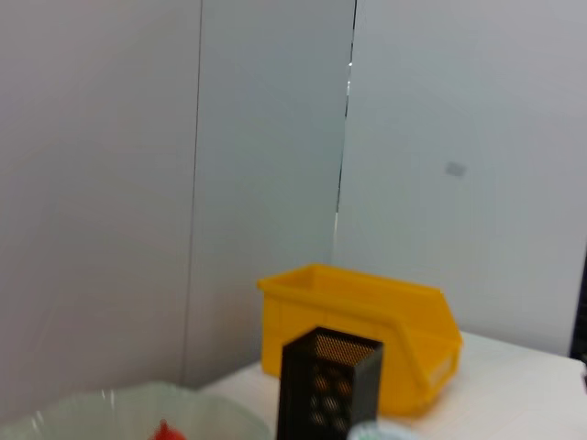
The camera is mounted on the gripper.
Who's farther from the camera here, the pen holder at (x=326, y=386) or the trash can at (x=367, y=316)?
The trash can

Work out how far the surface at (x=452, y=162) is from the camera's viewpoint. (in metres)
Roughly 0.893 meters

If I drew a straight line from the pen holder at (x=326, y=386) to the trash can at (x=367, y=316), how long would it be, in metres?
Roughly 0.133 meters

